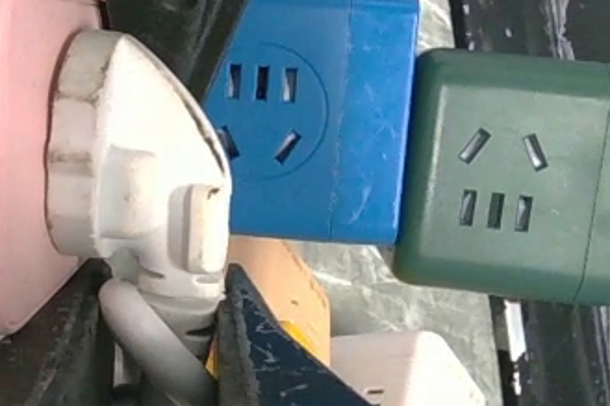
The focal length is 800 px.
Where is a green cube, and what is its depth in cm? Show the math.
Pixel: (538, 132)
Edges: (517, 297), (545, 59)
Size in the image = sqrt((545 - 517)**2 + (297 - 59)**2) = 240 px
True size ~ 5.5 cm
Depth = focal length * true size / size in the image = 800 * 5.5 / 240 = 18.3 cm
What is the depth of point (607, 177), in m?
0.18
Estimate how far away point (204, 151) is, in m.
0.12
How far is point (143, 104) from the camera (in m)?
0.11
